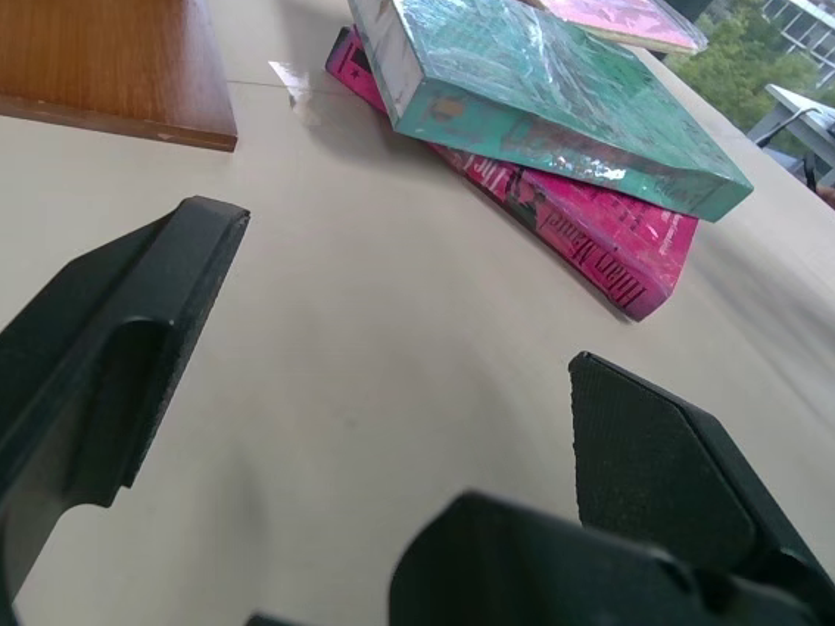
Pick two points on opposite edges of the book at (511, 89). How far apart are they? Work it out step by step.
Actual size ≈ 25.5 cm
Edge pixels: (356, 21), (749, 193)
Apparent size = √((749 − 356)² + (193 − 21)²) = 429 px
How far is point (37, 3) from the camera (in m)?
0.243
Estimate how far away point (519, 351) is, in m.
0.240
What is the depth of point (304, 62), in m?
0.323
